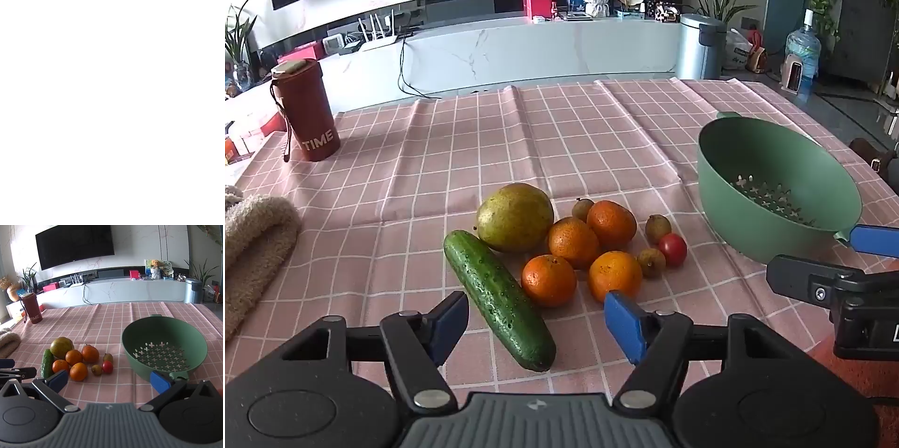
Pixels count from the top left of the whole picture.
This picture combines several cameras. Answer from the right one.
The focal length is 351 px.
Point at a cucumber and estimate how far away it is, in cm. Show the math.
Pixel: (499, 298)
Endpoints: (481, 314), (519, 286)
Size in the image = √((519 − 481)² + (314 − 286)²) = 47 px
Actual size ≈ 3.6 cm
Distance = focal length × actual size ÷ size in the image = 351 × 3.6 ÷ 47 = 26.9 cm
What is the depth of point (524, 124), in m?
0.508
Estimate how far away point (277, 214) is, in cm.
31.6
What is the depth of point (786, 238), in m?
0.234
